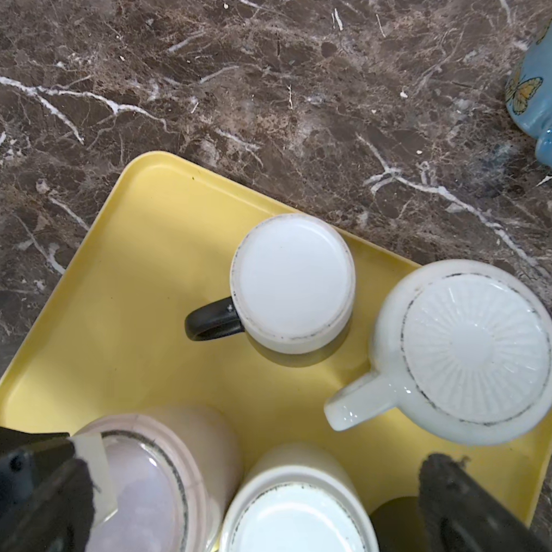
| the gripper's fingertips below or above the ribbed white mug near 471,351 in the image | below |
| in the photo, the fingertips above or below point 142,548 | above |
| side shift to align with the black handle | left 25 mm |
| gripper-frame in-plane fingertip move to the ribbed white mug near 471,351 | right 113 mm / down 35 mm |
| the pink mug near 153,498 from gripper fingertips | 97 mm |
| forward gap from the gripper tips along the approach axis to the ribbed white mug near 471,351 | 89 mm |
